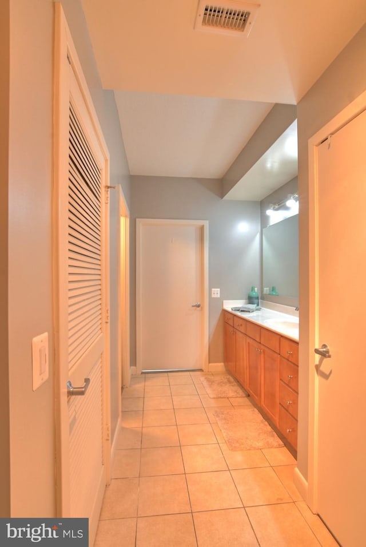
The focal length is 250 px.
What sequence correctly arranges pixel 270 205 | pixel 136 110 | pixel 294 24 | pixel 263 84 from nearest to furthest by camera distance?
pixel 294 24 → pixel 263 84 → pixel 136 110 → pixel 270 205

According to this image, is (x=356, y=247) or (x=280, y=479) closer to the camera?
(x=356, y=247)

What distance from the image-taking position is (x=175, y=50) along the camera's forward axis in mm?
1228

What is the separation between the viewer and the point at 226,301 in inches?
141

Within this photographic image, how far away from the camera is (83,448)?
3.50ft

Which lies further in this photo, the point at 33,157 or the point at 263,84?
the point at 263,84

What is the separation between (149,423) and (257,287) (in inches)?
88.2

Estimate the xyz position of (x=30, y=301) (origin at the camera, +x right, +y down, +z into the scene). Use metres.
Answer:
(-0.35, 0.06, 0.57)

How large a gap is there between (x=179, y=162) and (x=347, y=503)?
3203 millimetres

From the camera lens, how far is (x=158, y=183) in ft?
11.4

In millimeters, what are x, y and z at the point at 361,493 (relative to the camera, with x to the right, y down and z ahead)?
(773, 954, 1083)

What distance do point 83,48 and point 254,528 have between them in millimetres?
2440

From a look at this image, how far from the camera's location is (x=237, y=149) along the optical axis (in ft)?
9.11

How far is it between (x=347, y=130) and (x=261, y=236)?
2499 mm

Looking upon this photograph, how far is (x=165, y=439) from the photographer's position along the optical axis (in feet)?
6.72

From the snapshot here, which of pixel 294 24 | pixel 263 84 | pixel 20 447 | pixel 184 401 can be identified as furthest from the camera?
pixel 184 401

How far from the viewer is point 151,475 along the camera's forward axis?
1.67 m

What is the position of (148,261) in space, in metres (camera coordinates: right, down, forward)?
(-0.48, -0.16, 3.50)

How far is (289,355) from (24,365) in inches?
71.0

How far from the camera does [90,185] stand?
1.19 metres

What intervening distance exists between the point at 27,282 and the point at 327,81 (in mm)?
1695

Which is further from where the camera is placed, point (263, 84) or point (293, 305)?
point (293, 305)

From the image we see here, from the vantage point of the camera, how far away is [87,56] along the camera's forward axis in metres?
1.12
